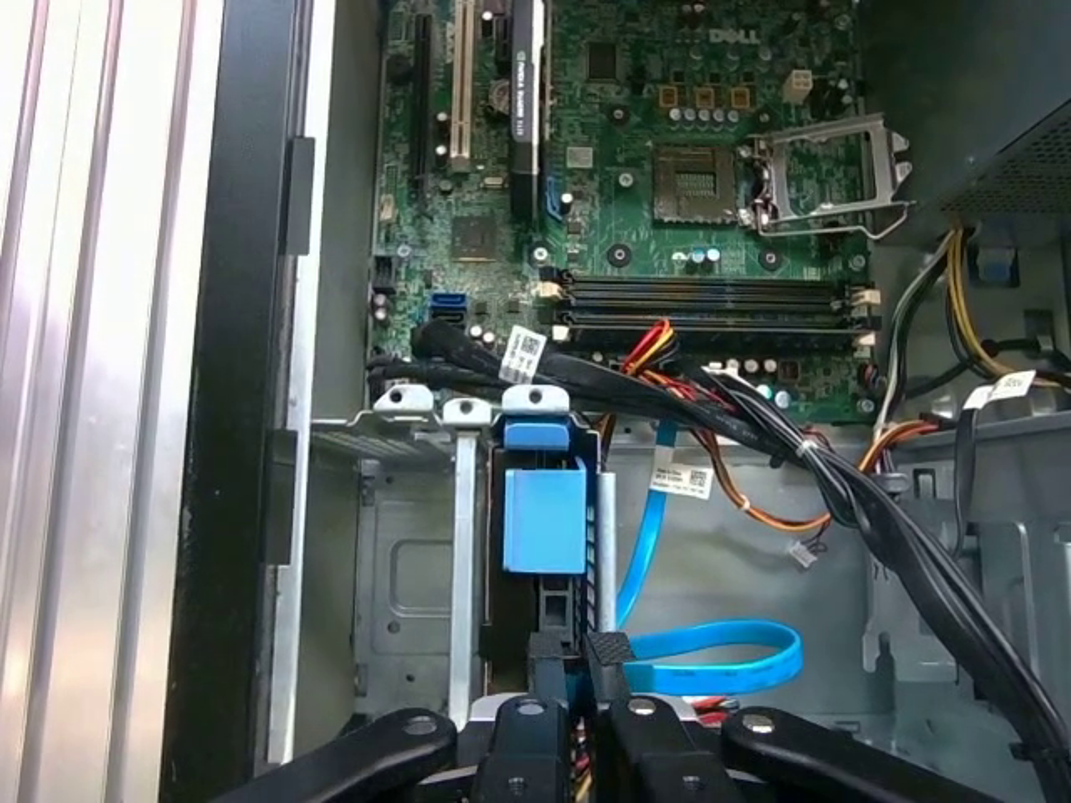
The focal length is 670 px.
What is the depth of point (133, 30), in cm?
35.8
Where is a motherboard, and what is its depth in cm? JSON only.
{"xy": [586, 154], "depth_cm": 33.2}
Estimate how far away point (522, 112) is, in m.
0.261
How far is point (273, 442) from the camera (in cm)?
15.8
